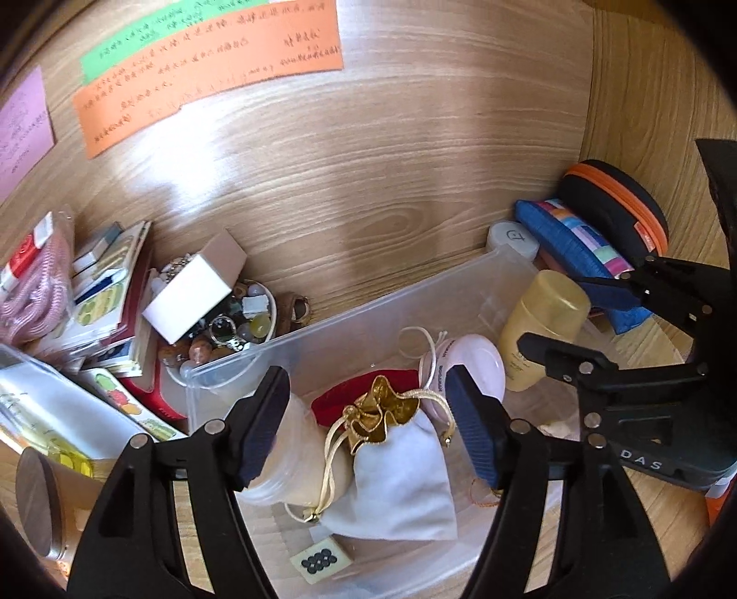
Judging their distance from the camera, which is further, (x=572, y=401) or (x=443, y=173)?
(x=443, y=173)

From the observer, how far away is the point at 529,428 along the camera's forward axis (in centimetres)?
7.0

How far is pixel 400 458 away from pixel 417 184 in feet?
0.733

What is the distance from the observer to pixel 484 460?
7.0 cm

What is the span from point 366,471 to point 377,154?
8.95 inches

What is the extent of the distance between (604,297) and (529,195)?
0.221 meters

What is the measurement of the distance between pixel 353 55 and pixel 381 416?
0.760ft

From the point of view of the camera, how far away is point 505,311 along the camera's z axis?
231 millimetres

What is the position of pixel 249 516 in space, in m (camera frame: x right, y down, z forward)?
(-0.087, 0.159, 0.147)

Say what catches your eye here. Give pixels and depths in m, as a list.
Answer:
- white drawstring pouch (396, 479): 0.129 m

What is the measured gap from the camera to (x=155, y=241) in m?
0.187

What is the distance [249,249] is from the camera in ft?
0.754

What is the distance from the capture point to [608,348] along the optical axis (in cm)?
13.4

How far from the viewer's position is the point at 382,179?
0.758 ft

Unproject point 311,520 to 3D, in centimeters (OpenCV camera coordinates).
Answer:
(-3.9, 15.0, 14.5)

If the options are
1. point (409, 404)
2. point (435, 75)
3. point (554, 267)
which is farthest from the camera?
point (554, 267)

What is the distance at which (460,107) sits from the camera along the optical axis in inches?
7.90

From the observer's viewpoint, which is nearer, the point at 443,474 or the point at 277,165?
the point at 443,474
